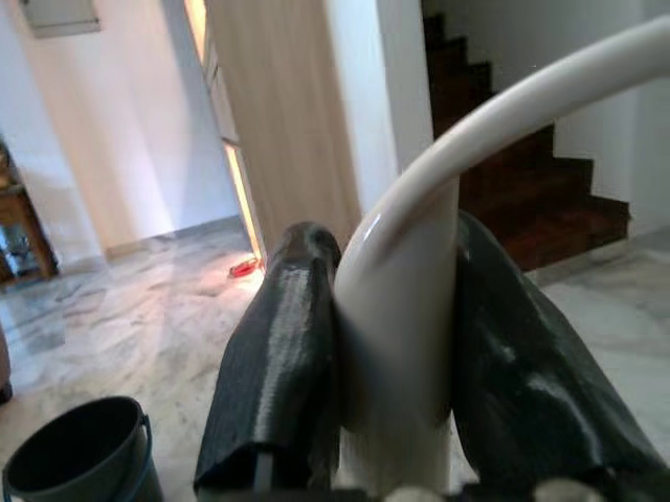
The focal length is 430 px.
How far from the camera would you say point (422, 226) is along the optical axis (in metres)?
0.060

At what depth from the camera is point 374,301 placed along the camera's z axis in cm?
6.4

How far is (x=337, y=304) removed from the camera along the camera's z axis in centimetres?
6.8

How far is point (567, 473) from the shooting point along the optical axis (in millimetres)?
87

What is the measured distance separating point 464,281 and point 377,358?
1.8 centimetres

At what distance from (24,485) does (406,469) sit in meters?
1.157

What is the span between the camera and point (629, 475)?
85 millimetres

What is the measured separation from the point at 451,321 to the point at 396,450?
0.085ft

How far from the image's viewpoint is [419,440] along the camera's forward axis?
0.073 m

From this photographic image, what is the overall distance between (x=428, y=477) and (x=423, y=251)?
43mm

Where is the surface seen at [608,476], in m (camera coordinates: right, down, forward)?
(0.054, 0.045, 0.083)

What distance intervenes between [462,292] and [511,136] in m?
0.037

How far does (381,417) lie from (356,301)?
0.022 metres

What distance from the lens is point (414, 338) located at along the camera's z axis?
0.066 m

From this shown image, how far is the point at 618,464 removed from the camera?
0.083m

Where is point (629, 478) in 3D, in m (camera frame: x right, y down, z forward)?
(0.060, 0.047, 0.086)

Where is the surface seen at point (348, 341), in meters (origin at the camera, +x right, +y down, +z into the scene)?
(0.002, 0.015, 0.069)

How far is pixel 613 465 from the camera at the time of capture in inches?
3.27
